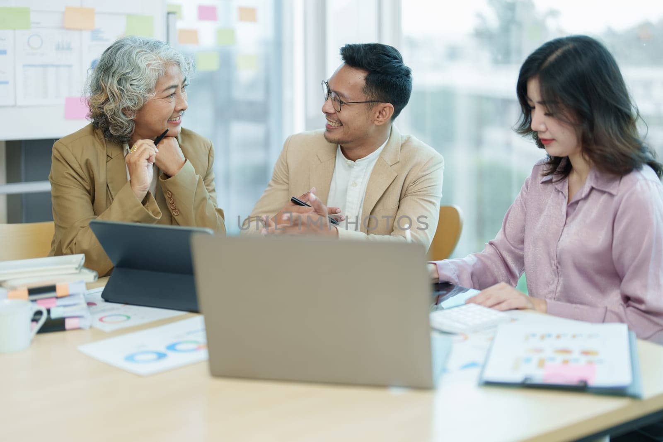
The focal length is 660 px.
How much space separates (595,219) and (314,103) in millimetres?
2505

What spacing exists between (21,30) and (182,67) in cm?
101

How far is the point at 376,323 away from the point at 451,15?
2414mm

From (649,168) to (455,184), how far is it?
1.66 meters

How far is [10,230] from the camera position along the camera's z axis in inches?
78.3

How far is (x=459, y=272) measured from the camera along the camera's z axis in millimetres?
1650

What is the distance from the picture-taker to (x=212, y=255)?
98cm

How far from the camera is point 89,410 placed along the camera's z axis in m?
0.96

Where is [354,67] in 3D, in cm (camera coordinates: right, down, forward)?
(8, -51, 220)

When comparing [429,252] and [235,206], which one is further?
[235,206]

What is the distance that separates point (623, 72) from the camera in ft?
7.94

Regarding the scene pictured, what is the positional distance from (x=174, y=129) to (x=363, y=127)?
0.62 m

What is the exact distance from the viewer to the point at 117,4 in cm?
290

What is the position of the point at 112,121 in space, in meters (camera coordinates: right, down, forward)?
(-0.67, -0.31, 2.01)

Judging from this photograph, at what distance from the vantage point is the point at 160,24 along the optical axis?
303 cm

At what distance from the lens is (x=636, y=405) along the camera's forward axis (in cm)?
95

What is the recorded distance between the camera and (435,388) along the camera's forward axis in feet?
3.28

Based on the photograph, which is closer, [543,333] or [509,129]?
[543,333]

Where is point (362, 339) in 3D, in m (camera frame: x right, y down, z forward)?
(0.05, 0.18, 0.97)

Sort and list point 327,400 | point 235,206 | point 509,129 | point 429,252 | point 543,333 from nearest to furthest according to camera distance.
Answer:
point 327,400
point 543,333
point 429,252
point 509,129
point 235,206

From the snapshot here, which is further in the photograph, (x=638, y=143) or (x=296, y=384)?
(x=638, y=143)

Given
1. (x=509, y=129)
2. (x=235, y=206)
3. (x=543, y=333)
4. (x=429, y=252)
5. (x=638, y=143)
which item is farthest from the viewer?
(x=235, y=206)

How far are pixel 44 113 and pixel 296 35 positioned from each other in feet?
5.21
